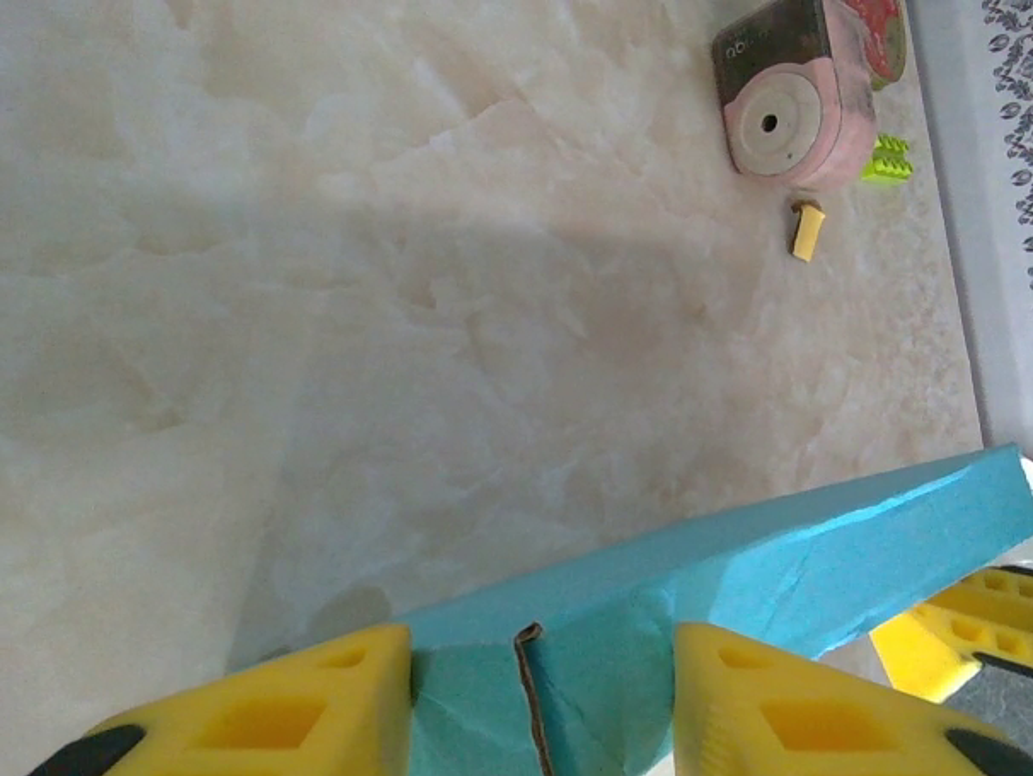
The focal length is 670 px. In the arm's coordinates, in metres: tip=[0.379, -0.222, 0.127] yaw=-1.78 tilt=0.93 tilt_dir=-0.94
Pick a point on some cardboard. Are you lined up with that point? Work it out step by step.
Cardboard: pixel (796, 572)
Where the gripper would land, going straight down: (539, 659)
Gap right in the picture ≈ 0.051 m
Gap up in the picture ≈ 0.011 m
Picture right, in the arm's axes = (cos(yaw), sin(yaw)) = (cos(-1.78), sin(-1.78)) = (-0.208, -0.978)
Picture up, in the arm's axes = (-sin(yaw), cos(yaw)) = (0.978, -0.208)
Move = gap right × picture right + gap up × picture up = 0.051 × (-0.208, -0.978) + 0.011 × (0.978, -0.208) = (0.000, -0.052) m
New position = tip + move = (0.379, -0.222) + (0.000, -0.052) = (0.379, -0.274) m
Distance to move = √(0.000² + (-0.052)²) = 0.052 m
Lined up (within 0.02 m)? 0.052 ≥ 0.02, so no
